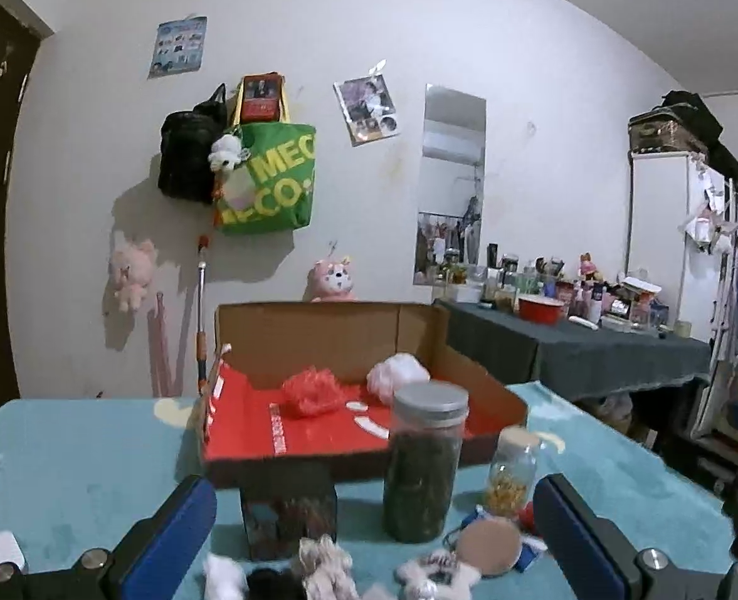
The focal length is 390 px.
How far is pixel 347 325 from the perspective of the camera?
0.593 meters

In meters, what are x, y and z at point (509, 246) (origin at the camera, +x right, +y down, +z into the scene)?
(0.621, -0.257, 1.635)

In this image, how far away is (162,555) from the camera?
0.064 meters

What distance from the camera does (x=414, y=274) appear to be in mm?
1535

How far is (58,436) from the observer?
1.177 feet

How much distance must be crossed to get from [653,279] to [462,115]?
127.5cm

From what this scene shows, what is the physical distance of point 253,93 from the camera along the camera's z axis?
117.0 cm

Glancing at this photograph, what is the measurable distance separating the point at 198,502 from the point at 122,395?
1.539 metres

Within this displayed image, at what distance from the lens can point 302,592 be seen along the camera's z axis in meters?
0.181

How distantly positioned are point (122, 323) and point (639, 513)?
156.4 centimetres

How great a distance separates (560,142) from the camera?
1.636 m

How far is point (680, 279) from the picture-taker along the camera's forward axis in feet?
4.768

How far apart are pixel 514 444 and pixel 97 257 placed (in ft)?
4.872

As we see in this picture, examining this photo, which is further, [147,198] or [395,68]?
[395,68]

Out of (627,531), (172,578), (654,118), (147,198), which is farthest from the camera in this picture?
(654,118)

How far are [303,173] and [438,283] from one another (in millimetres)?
711

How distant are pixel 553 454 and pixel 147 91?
1.651 meters

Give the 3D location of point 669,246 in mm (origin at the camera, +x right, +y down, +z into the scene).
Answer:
(1525, -357, 1529)

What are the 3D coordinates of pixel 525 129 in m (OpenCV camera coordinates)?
(0.715, -0.828, 1.578)

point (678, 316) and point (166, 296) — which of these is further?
point (678, 316)

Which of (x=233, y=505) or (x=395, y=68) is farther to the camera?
(x=395, y=68)

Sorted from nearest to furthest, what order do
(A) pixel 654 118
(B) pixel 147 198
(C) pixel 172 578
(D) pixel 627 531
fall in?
(C) pixel 172 578 < (D) pixel 627 531 < (B) pixel 147 198 < (A) pixel 654 118

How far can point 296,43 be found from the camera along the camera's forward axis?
126.8 centimetres
